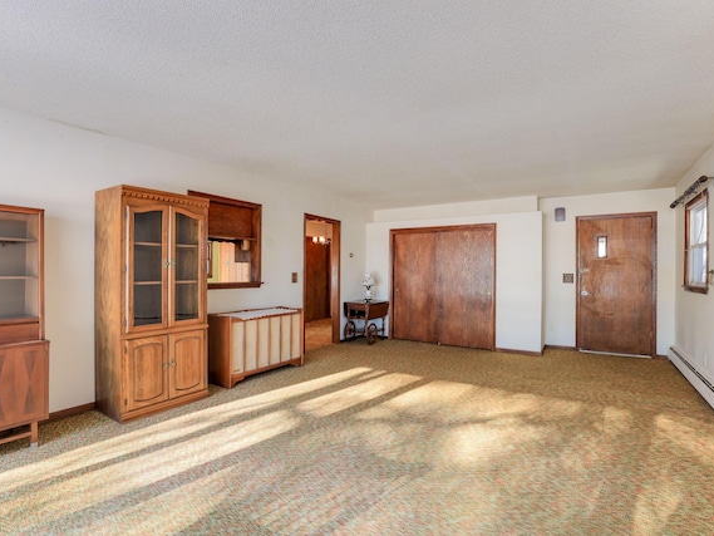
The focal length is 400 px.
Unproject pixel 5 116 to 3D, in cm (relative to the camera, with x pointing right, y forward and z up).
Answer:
(-251, 295, 109)

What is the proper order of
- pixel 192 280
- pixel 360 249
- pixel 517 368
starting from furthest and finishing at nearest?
pixel 360 249 → pixel 517 368 → pixel 192 280

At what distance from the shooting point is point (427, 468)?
7.88 feet

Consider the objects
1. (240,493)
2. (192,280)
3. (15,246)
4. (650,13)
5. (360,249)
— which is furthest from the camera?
(360,249)

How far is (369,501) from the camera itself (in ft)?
6.84

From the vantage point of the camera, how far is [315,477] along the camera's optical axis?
2.33 meters

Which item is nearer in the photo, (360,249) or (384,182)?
(384,182)

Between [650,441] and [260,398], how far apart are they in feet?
10.1

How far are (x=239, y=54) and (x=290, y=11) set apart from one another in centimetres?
50

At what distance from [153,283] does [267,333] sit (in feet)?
4.64

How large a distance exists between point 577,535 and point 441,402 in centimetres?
180

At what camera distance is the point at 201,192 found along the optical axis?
424cm

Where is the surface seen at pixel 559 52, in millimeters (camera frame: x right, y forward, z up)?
(1052, 2050, 1122)

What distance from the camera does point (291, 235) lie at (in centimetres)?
534

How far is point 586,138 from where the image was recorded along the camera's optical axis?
3.33m

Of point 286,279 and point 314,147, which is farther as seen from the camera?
point 286,279

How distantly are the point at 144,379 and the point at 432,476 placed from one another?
7.75ft

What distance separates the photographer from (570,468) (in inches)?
93.1

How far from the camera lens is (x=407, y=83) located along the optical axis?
244cm

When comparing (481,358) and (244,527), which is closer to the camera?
(244,527)

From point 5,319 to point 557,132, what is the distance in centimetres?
428

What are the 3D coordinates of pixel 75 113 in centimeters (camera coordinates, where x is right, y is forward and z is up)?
(-207, 303, 114)

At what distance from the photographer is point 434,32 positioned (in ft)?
6.28
